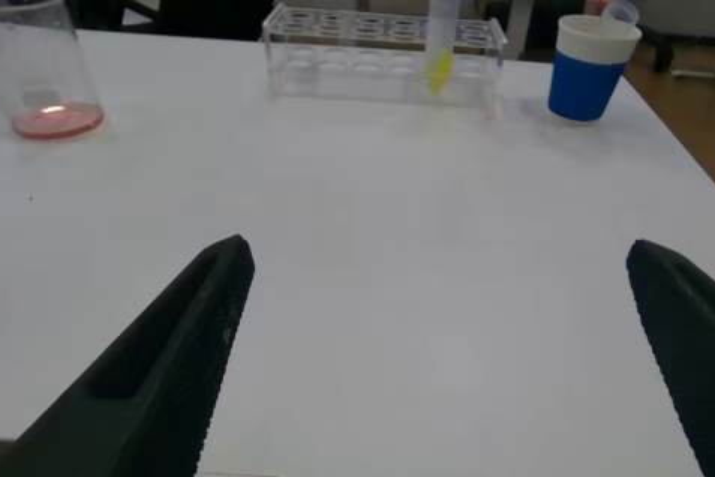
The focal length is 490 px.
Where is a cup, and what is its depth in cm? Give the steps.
Position in the image: (595, 51)
Edge pixels: (555, 64), (621, 73)
Span in pixels = √((621 - 555)² + (73 - 64)²) = 67 px
Real span ≈ 6.5 cm
Distance from the camera = focal length × real span / span in pixels = 490 × 6.5 / 67 = 47.5 cm
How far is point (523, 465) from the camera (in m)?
0.237
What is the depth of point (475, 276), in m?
0.332
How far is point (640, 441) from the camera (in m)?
0.250
